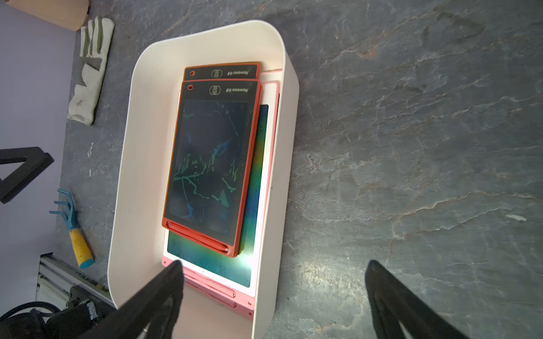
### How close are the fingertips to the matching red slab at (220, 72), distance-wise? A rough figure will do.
28 cm.

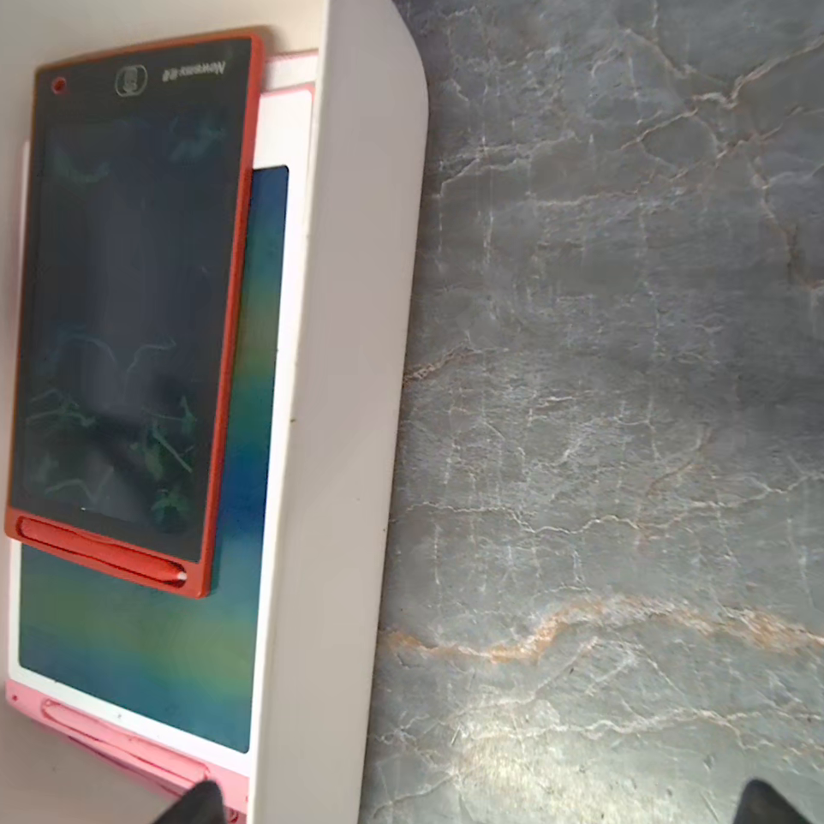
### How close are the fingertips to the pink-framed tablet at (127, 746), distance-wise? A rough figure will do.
26 cm.

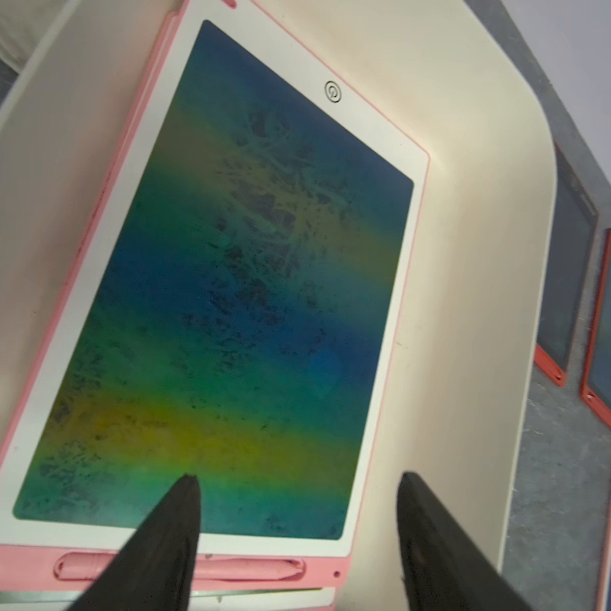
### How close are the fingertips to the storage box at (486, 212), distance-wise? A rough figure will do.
22 cm.

